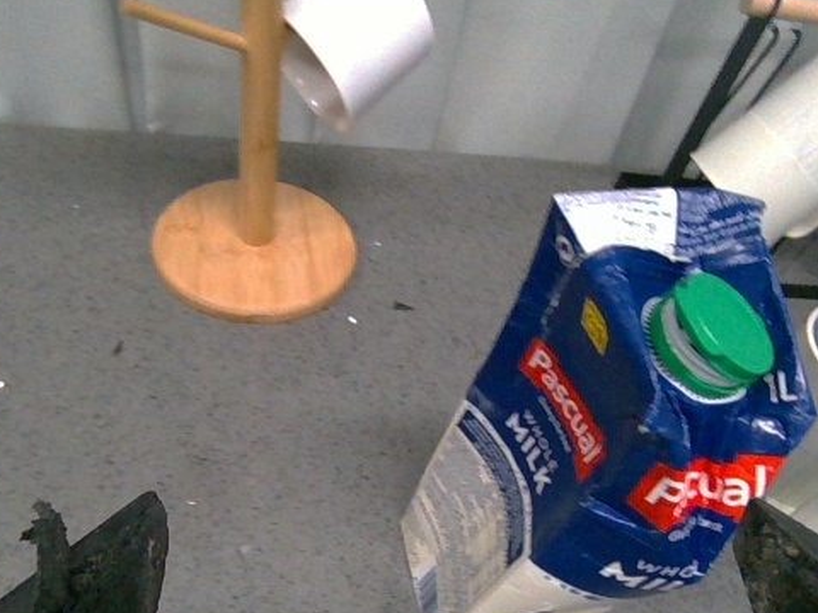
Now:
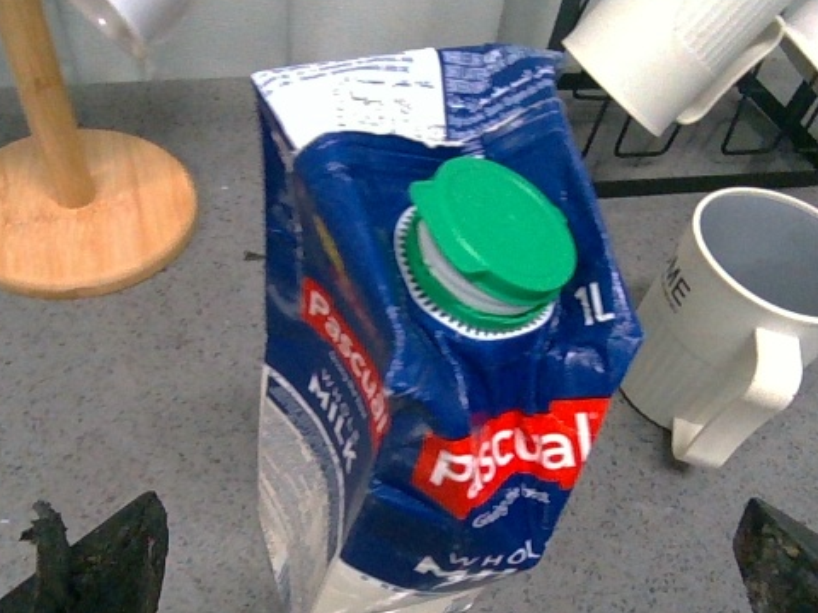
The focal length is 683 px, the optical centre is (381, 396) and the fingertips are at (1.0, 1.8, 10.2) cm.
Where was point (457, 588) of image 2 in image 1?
[628, 594]
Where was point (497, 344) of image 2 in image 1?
[709, 407]
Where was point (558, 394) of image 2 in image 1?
[744, 449]
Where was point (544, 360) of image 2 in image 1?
[736, 423]
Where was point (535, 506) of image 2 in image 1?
[709, 533]
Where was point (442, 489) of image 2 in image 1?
[654, 507]
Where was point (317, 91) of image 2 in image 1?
[602, 214]
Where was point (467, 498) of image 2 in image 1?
[673, 515]
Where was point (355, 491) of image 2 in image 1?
[556, 506]
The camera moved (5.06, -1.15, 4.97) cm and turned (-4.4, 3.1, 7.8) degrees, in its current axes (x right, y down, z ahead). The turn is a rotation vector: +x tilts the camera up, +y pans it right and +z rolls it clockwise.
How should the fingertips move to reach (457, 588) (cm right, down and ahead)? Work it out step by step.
Same point in image 1: (628, 594)
Lens distortion: small
Corrected for the turn = (628, 594) rotated by (4.4, -3.1, -7.8) degrees = (603, 504)
Disparity in x = 603 − 457 = 146 px
Pixels from centre = 603 − 381 = 222 px
Depth = (focal length × move right − pixels from centre × move ahead) ÷ disparity = (683 × 5.06 − 222 × 4.97) ÷ 146 = (3455.98 − 1103.34) ÷ 146 = 2352.64 ÷ 146 = 16.1 cm
Right of the camera = (x − centre x) × depth ÷ focal length = (457 − 381) × 16.1 ÷ 683 = 1.8 cm
Down from the camera = (y − centre y) × depth ÷ focal length = (588 − 396) × 16.1 ÷ 683 = 4.5 cm
From the fingertips = (right, down, depth) − fingertips = (1.8, 4.5, 16.1) − (1.0, 1.8, 10.2) = (0.8, 2.7, 5.9) cm
Between the fingers? no
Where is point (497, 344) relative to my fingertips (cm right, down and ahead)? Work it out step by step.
Same point in image 1: (709, 407)
Lens distortion: small
Corrected for the turn = (709, 407) rotated by (4.4, -3.1, -7.8) degrees = (661, 314)
Disparity in x = 661 − 497 = 164 px
Pixels from centre = 661 − 381 = 280 px
Depth = (focal length × move right − pixels from centre × move ahead) ÷ disparity = (683 × 5.06 − 280 × 4.97) ÷ 164 = (3455.98 − 1391.6) ÷ 164 = 2064.38 ÷ 164 = 12.6 cm
Right of the camera = (x − centre x) × depth ÷ focal length = (497 − 381) × 12.6 ÷ 683 = 2.1 cm
Down from the camera = (y − centre y) × depth ÷ focal length = (344 − 396) × 12.6 ÷ 683 = -1.0 cm
From the fingertips = (right, down, depth) − fingertips = (2.1, -1.0, 12.6) − (1.0, 1.8, 10.2) = (1.1, -2.8, 2.4) cm
Between the fingers? no
